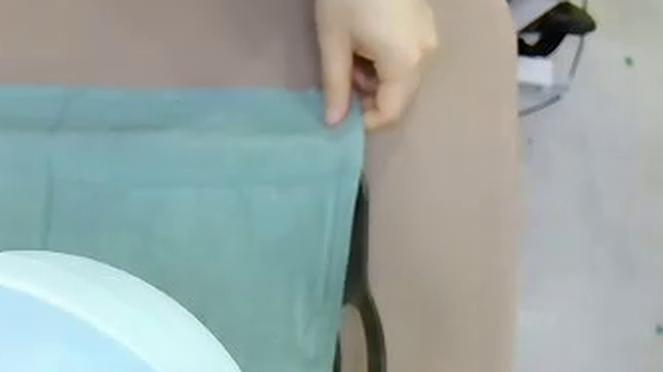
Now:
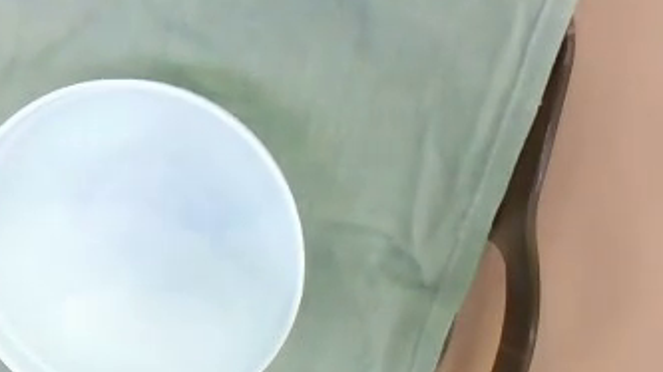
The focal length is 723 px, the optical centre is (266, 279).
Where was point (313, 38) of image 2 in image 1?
[224, 231]
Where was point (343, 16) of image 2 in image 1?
[238, 217]
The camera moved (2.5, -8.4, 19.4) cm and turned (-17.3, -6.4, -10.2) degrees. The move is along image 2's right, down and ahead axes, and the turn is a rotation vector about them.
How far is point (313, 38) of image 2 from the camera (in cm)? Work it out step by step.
Same point in image 1: (224, 231)
Lens distortion: too large to triangulate
Estimated depth ≈ 24.3 cm
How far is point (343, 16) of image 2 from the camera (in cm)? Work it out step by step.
Same point in image 1: (238, 217)
Lens distortion: too large to triangulate
Estimated depth ≈ 23.8 cm
